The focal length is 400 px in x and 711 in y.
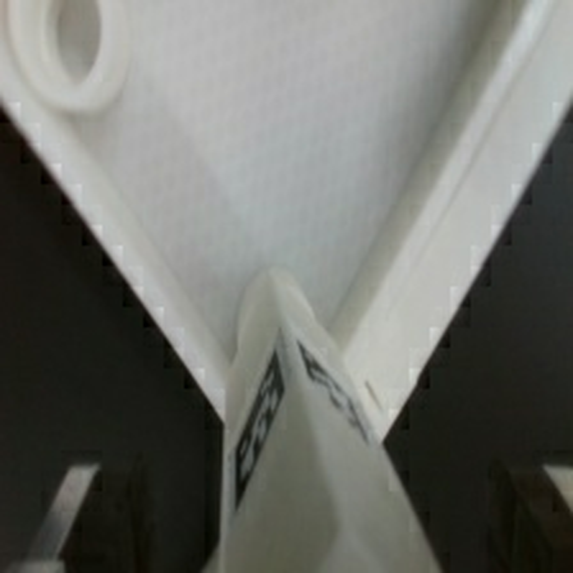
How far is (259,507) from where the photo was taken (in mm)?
76

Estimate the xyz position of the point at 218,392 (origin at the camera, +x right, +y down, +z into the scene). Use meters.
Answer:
(-0.028, 0.024, 0.157)

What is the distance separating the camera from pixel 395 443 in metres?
0.20

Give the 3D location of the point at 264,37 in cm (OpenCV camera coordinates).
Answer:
(-1.1, -5.9, 17.2)

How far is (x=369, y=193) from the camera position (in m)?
0.18

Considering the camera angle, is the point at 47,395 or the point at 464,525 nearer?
the point at 47,395

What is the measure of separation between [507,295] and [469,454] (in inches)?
1.94

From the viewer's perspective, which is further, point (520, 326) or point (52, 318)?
point (520, 326)

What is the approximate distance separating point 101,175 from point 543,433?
8.95 inches

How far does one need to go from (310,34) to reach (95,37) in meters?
0.09

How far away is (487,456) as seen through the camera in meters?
0.21

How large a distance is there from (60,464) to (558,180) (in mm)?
246

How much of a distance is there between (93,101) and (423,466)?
0.18 metres

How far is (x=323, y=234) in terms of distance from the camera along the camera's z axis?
0.18 meters

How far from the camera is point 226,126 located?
0.17 meters

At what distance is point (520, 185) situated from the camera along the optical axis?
0.17 metres

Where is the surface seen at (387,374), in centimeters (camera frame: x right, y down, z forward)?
(4.0, 2.2, 16.7)

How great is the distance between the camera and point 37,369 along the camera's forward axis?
0.17 meters

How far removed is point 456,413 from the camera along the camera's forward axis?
205mm

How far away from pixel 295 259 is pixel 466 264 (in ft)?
0.24

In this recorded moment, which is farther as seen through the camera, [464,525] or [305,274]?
[464,525]
